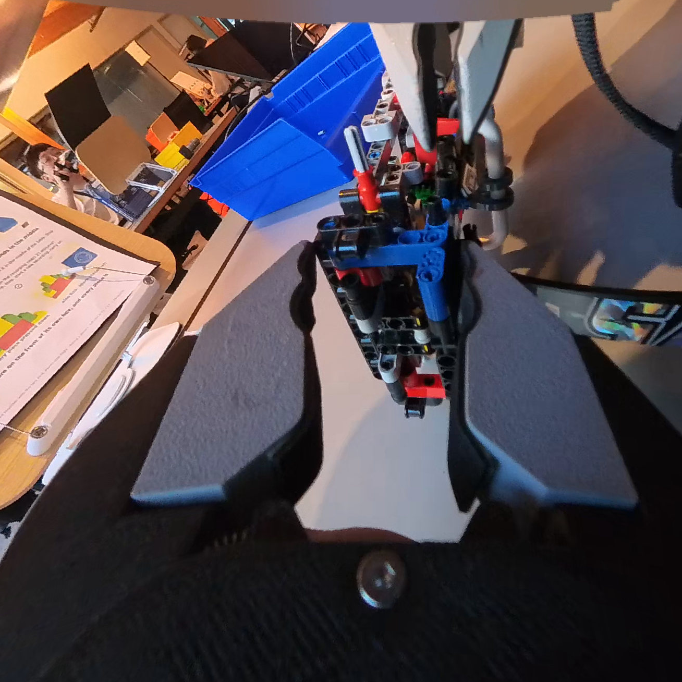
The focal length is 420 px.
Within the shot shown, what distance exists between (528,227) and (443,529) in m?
0.164

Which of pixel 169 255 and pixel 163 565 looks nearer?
pixel 163 565

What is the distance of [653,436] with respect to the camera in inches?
2.67

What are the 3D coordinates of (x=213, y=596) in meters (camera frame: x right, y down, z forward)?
(-0.014, 0.028, 0.055)

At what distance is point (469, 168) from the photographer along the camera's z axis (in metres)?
0.156

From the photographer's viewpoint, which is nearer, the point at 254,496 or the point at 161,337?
the point at 254,496

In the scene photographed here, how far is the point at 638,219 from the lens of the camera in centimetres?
17.9

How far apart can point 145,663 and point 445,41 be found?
0.714ft

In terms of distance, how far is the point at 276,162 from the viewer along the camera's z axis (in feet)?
1.589

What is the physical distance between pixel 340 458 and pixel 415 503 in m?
0.061

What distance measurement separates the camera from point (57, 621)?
0.059 m

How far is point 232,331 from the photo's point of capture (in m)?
0.097

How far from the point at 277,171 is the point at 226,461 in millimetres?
492

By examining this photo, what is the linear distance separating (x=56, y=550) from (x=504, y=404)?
7.0 cm

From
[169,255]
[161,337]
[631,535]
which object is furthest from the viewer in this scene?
[161,337]

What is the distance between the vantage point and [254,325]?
98 millimetres

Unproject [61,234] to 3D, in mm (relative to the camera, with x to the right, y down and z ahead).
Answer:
(-343, -139, 550)

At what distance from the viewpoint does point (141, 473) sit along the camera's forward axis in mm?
72

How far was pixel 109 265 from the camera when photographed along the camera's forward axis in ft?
1.789

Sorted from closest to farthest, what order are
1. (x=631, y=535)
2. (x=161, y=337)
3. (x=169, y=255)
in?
(x=631, y=535), (x=169, y=255), (x=161, y=337)

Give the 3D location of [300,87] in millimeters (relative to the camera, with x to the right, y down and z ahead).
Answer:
(-62, -398, 616)
